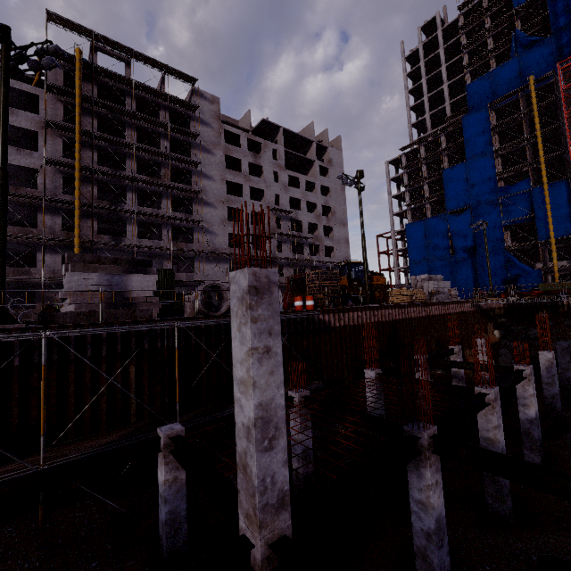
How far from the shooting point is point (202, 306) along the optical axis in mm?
14250

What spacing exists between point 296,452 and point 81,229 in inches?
1278

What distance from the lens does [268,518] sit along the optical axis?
428cm

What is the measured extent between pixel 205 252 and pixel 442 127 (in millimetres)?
49271

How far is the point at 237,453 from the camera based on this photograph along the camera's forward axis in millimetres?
4668

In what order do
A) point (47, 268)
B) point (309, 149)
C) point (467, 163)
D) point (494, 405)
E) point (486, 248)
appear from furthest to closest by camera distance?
point (309, 149), point (467, 163), point (486, 248), point (47, 268), point (494, 405)

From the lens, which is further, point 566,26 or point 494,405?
point 566,26

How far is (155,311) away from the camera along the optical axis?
15.7 metres

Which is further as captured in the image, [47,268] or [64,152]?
[64,152]

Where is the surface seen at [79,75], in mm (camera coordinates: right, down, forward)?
(-21711, -22182, 30141)

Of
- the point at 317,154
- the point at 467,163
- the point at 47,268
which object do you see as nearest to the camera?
the point at 47,268

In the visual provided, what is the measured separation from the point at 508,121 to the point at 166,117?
5224 cm

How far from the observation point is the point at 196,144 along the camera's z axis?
132 feet

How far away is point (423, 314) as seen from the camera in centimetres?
2686

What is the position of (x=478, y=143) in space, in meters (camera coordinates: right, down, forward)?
(32.52, -23.96, 48.06)

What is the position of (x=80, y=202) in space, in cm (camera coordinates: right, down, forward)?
(-2092, -852, 2917)

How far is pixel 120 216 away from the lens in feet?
109

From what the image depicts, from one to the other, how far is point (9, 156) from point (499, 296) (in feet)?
211

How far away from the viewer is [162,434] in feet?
26.5

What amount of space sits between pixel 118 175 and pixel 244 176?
59.4ft

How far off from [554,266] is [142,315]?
51601 millimetres

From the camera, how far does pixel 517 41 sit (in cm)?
4722

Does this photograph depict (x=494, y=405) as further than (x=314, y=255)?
No
